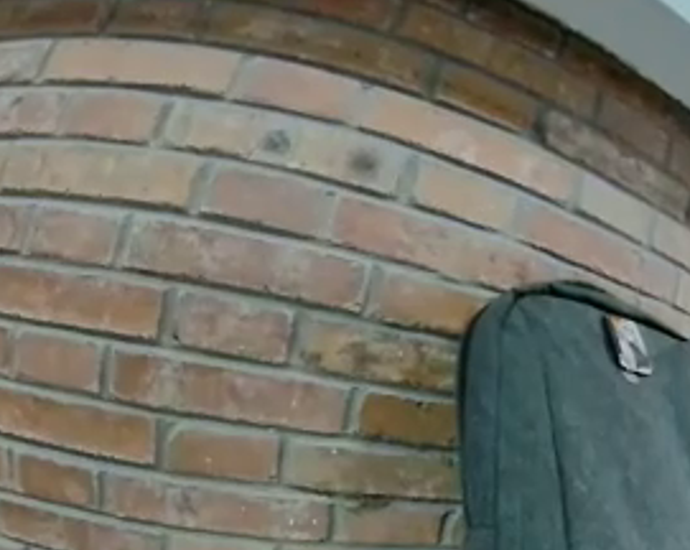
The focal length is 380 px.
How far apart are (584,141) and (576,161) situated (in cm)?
3.0

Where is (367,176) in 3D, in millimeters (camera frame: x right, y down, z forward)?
(19, -94, 398)

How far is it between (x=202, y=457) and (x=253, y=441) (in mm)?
53

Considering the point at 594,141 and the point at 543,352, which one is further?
the point at 594,141

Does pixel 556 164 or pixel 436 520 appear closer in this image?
pixel 436 520

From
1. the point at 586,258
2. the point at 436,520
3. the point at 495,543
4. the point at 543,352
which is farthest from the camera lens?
the point at 586,258

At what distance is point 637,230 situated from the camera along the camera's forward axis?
0.388 meters

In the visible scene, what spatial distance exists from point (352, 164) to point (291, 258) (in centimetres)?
10.5

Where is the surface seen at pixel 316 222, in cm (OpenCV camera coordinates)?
(-2.6, -4.8, 39.2)

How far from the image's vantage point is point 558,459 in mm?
185

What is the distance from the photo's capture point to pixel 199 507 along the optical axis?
359mm

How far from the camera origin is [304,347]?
376 millimetres

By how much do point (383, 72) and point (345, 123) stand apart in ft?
0.223

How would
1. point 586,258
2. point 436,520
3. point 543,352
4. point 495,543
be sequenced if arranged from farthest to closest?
1. point 586,258
2. point 436,520
3. point 543,352
4. point 495,543

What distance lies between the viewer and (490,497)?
180 millimetres

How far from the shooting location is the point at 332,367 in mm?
373

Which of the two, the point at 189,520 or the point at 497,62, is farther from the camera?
the point at 497,62

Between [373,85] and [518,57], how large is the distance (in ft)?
0.543

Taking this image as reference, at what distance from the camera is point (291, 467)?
1.186 feet

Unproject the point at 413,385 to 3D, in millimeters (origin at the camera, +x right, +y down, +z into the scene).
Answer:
(63, 106, 369)

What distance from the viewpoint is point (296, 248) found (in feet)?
1.279

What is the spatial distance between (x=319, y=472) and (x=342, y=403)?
73 mm

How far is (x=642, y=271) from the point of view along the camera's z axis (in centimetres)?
38.2
